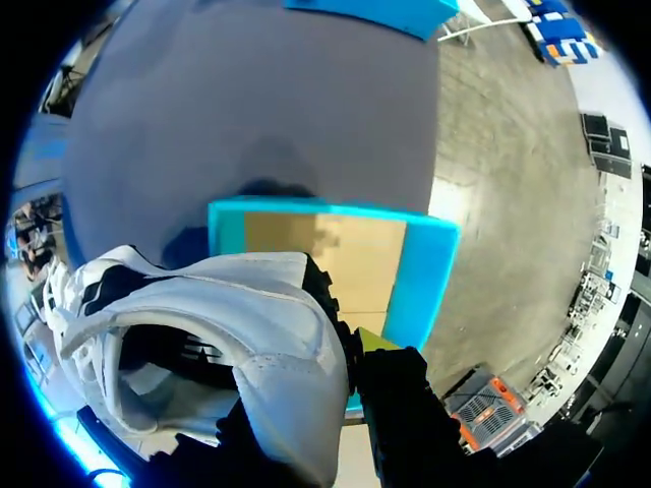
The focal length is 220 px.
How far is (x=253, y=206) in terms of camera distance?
0.194 metres

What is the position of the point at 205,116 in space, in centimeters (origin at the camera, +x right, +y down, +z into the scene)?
(-22.3, -22.3, 25.4)

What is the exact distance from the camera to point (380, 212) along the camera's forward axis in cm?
22.4

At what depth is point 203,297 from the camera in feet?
0.252

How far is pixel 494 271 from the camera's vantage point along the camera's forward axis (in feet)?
5.369

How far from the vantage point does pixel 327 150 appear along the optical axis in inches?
12.55

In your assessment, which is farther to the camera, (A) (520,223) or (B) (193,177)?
(A) (520,223)

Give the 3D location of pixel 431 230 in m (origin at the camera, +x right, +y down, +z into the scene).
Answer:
(0.143, -0.031, 0.311)

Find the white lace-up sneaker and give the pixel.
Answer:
[255,334]

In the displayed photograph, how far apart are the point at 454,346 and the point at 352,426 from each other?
55.01 inches

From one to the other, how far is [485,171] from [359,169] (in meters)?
1.534

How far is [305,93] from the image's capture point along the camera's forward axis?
0.279m

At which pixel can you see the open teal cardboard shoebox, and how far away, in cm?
[421,276], 33.3 cm

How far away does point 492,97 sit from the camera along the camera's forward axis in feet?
3.625

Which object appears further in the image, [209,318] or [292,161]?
[292,161]

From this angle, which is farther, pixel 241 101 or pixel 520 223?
pixel 520 223

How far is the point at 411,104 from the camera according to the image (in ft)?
1.036

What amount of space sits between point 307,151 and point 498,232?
6.146ft

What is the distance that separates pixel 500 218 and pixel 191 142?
2.039 metres
